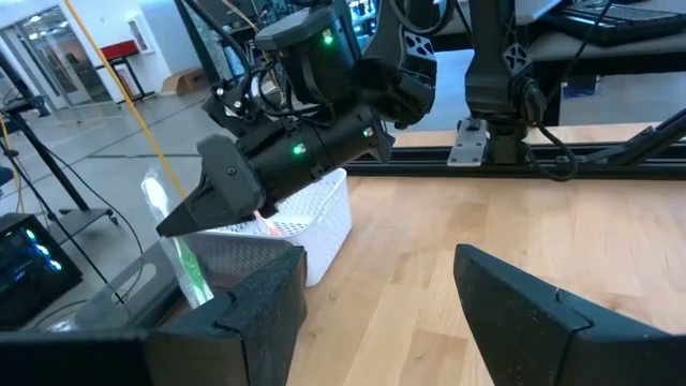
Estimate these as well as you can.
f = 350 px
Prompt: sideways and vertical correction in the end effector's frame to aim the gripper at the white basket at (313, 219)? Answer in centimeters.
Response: Shift 4.6 cm left and 9.5 cm down.

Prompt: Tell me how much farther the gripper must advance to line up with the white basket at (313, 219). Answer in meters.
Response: 0.245 m in the pointing direction.

